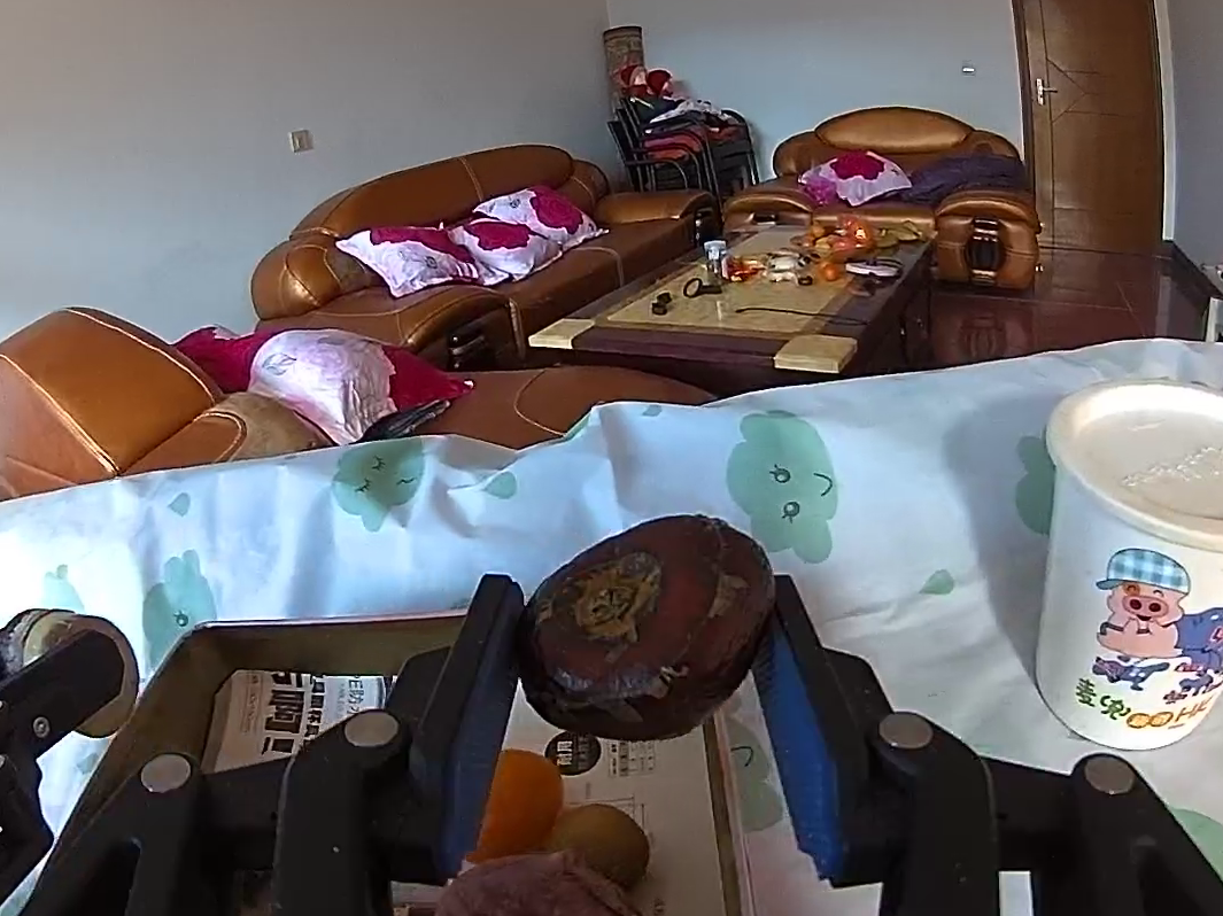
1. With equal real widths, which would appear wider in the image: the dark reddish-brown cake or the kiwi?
the dark reddish-brown cake
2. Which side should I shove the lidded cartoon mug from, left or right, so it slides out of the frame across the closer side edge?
left
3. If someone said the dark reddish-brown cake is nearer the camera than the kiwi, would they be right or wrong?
right
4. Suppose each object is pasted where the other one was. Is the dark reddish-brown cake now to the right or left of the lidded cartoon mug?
right
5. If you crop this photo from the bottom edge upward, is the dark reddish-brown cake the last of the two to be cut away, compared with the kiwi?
yes
